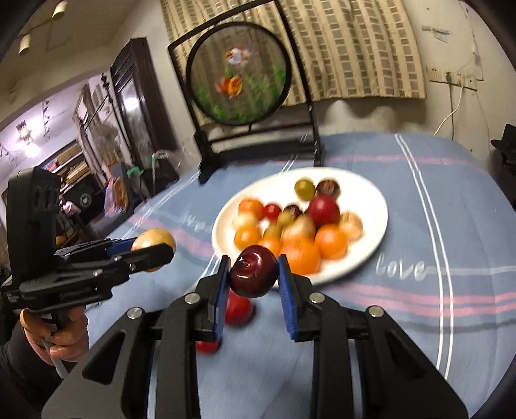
Q1. With the larger dark red plum seen at 255,271 as the goal, is the required motion of the white plate seen at 359,197 to the left or to the right in the image? Answer in JSON.
A1. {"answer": "left"}

Q2. i need to know: does the larger dark red plum seen at 255,271 go farther from the camera or closer to the camera when it's moved to the white plate seen at 359,197? Answer in JSON.
A2. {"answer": "farther"}

Q3. With the gripper fingers opening to 1.5 centimeters, is the larger dark red plum seen at 255,271 narrow enough to fit between them? Answer in JSON.
A3. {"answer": false}

Q4. On screen, relative to the white plate seen at 359,197, is the larger dark red plum seen at 255,271 up or down? Answer in JSON.
A4. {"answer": "down"}

